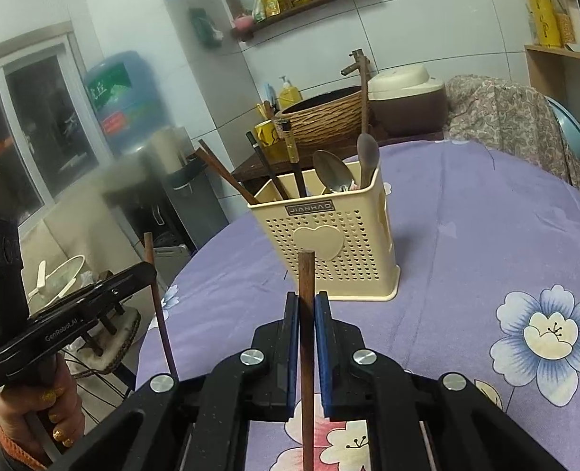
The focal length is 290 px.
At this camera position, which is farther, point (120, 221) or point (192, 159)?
point (120, 221)

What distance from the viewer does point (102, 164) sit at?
112.6 cm

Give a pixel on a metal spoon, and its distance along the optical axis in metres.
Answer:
(332, 172), 0.315 metres

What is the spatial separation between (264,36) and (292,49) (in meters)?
0.15

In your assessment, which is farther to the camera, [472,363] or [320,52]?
[320,52]

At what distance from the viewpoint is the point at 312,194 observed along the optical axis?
0.35 meters

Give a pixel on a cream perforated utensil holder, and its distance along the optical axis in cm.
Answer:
[334, 248], 30.7 cm

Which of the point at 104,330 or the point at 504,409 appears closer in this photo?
the point at 504,409

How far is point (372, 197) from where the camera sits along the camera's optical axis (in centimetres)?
25.4

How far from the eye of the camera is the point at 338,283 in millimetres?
344

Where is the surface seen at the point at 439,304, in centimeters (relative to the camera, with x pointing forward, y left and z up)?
(29.0, -16.5, -7.9)

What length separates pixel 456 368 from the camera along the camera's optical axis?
0.22 meters

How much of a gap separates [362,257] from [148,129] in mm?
1026

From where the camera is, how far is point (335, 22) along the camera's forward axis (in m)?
0.98

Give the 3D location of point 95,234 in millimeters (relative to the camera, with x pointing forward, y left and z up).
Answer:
(1040, 831, -3)

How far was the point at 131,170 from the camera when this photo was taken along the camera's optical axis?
958mm

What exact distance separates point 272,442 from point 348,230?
227mm

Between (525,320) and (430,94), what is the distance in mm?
651

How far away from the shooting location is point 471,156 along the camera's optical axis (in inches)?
19.36
